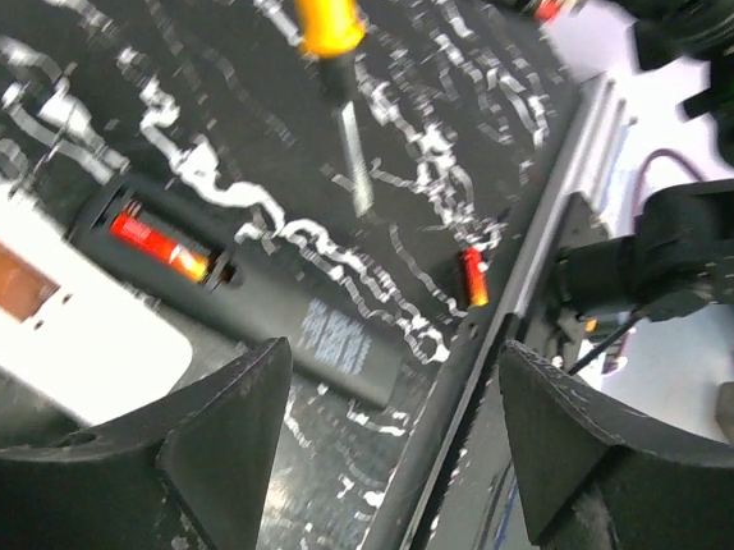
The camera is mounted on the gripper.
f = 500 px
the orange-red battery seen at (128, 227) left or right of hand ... left
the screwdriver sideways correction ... left 0.7 in
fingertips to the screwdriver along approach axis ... 2.8 in
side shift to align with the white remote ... left 5.0 in
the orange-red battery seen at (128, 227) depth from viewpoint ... 8.5 in
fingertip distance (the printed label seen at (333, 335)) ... 5.2 in
